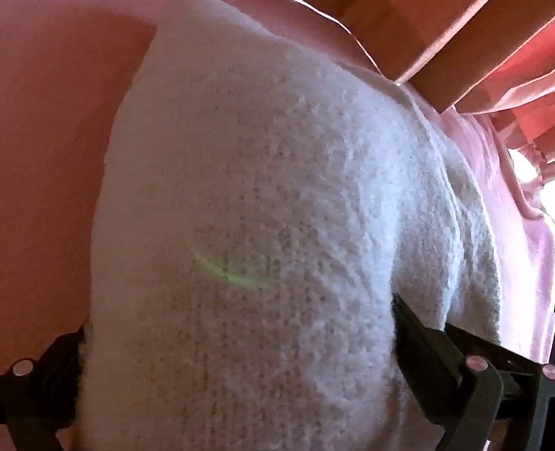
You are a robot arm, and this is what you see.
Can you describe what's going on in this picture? A pale, fuzzy piece of fabric fills most of the view, bunched up close to the camera. Dark gripper fingers show at the lower left and lower right edges. Behind it are reddish-brown and pinkish surfaces, with some ridged or folded shapes at the top right.
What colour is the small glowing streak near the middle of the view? Pale green
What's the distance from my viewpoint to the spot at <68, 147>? 12.8 centimetres
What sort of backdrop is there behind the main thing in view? Reddish-brown and pinkish surfaces
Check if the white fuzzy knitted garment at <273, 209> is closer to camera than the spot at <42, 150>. yes
